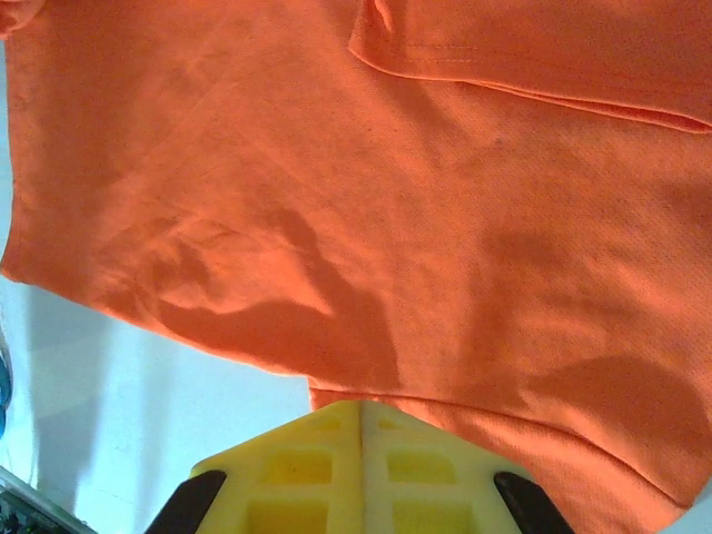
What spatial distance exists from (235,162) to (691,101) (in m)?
0.222

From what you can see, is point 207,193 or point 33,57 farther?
point 33,57

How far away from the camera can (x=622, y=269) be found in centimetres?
17.2

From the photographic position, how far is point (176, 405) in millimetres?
326

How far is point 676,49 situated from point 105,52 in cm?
34.6

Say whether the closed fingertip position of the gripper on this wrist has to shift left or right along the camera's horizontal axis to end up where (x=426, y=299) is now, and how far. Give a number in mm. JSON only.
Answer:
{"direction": "right", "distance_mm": 34}

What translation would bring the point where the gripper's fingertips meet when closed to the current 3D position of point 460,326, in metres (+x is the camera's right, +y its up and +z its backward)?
(0.049, 0.005, -0.114)

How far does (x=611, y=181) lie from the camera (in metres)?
0.170

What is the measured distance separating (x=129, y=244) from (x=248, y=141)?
13.9 cm

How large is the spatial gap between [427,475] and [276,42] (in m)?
0.237

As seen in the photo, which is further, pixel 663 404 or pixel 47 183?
pixel 47 183

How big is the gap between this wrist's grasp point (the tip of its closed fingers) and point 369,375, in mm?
142

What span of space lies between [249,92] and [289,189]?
63 mm

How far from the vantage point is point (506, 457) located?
203mm

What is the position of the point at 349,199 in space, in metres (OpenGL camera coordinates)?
(-0.002, 0.035, -0.229)

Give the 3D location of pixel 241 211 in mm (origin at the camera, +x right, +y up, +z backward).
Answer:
(-68, 34, -266)

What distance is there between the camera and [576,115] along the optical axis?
0.173 metres

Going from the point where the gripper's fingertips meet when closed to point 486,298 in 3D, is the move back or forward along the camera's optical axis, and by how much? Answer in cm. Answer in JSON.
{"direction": "forward", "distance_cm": 10.6}

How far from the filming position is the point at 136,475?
36.7cm

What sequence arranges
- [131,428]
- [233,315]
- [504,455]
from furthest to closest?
1. [131,428]
2. [233,315]
3. [504,455]

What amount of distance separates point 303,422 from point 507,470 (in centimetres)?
3.6

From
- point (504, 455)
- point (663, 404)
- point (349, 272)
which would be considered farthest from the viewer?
point (349, 272)

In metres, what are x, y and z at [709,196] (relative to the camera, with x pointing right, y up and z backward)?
(0.128, 0.025, -0.156)

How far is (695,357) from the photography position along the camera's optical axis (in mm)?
164

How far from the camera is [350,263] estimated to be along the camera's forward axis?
23.4 cm

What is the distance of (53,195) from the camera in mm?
371

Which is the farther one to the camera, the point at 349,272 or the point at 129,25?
the point at 129,25
